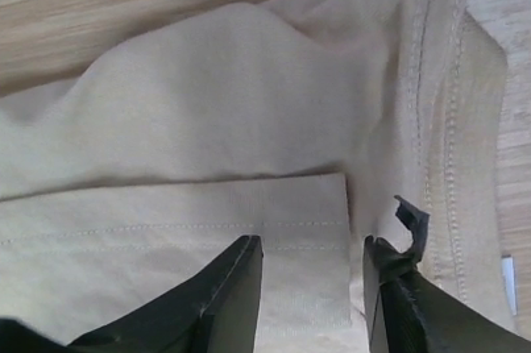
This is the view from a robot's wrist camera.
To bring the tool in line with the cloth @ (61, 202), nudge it left.
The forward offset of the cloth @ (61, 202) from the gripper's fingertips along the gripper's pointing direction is 1 inch.
